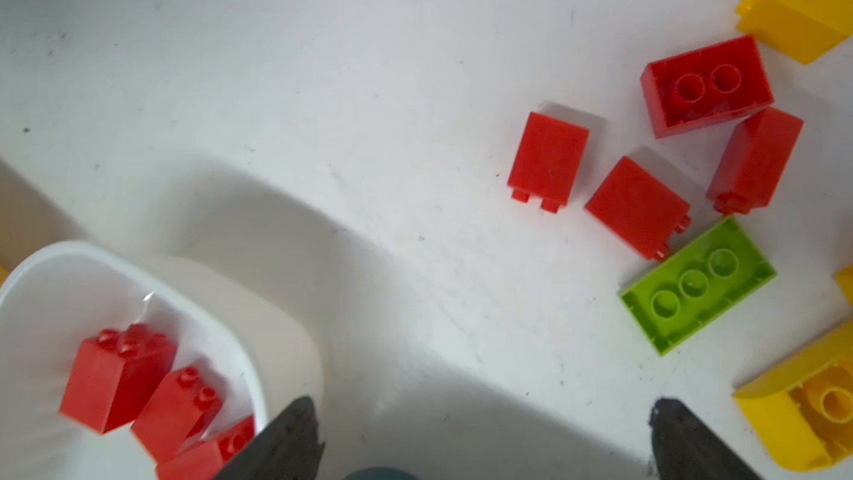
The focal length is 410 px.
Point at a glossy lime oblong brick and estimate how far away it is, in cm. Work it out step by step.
Pixel: (717, 269)
Opposite edges: (639, 324), (753, 244)
Size in pixels = √((753 - 639)² + (324 - 244)²) = 139 px
Actual size ≈ 6.3 cm
Distance from the camera = focal length · actual size / size in pixels = 410 · 6.3 / 139 = 18.6 cm
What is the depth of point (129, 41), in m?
0.279
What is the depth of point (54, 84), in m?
0.287
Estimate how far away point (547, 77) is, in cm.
22.5
